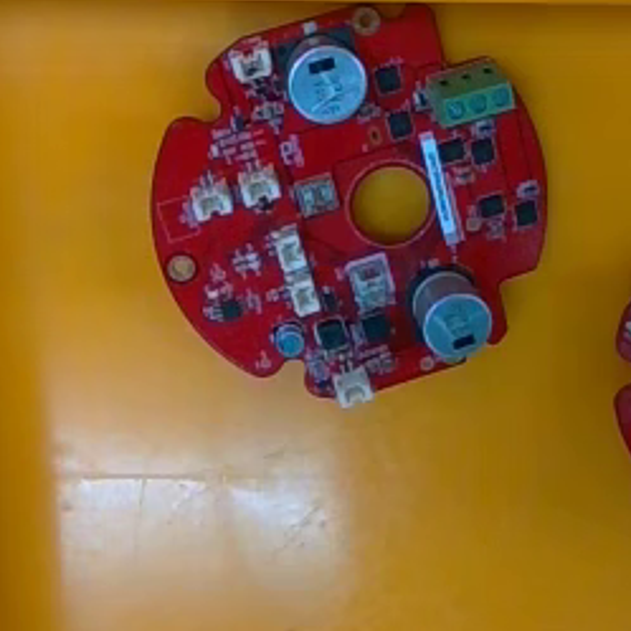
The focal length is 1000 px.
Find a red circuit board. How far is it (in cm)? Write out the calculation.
Pixel: (229, 269)
Edges: (166, 271), (533, 131)
Apparent size = sqrt((533 - 166)^2 + (271 - 131)^2) = 393 px
True size ≈ 8.9 cm
Depth = focal length * true size / apparent size = 1000 * 8.9 / 393 = 22.6 cm
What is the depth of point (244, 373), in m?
0.254
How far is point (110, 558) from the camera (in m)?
0.277
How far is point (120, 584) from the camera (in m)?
0.280
